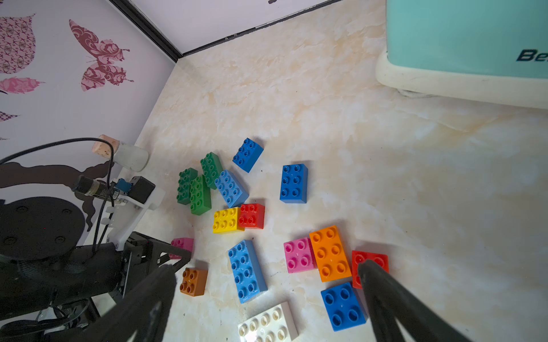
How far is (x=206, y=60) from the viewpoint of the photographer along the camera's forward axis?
2.105 feet

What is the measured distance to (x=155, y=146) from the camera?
1.934ft

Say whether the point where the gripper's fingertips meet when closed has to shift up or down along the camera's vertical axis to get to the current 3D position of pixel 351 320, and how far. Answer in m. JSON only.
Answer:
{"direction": "down", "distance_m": 0.082}

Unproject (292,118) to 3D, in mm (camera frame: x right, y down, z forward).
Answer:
(43, -80, 347)

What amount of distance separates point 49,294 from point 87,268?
0.032 metres

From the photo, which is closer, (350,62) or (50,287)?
(50,287)

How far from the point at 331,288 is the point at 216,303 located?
0.178 m

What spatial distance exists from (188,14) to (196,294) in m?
0.732

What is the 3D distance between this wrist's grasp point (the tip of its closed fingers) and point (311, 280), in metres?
0.161

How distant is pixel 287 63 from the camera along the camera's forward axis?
0.418m

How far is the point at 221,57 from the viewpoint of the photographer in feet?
1.939

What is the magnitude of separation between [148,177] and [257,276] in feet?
1.455

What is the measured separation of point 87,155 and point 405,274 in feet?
2.783

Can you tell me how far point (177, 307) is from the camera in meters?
0.314

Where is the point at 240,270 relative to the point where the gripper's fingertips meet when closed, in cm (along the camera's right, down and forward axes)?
(-3.8, 8.0, 16.4)

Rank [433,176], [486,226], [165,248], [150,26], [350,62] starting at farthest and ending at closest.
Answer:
[150,26], [350,62], [165,248], [433,176], [486,226]

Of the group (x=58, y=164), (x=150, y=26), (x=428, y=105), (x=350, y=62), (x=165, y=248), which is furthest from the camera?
(x=150, y=26)

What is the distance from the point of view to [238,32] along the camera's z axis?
23.64 inches

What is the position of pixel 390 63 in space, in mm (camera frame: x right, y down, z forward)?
(150, -117, 233)

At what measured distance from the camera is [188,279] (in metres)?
0.299

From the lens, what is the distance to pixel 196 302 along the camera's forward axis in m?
0.300

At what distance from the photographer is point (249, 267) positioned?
0.254 meters

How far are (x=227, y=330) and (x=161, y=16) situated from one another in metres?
0.866

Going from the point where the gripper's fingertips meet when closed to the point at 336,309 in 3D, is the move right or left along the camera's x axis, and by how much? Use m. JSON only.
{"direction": "right", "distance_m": 0.067}

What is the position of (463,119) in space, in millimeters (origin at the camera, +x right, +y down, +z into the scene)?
(216, -48, 212)

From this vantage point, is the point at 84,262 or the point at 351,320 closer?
the point at 351,320

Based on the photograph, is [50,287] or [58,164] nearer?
[50,287]
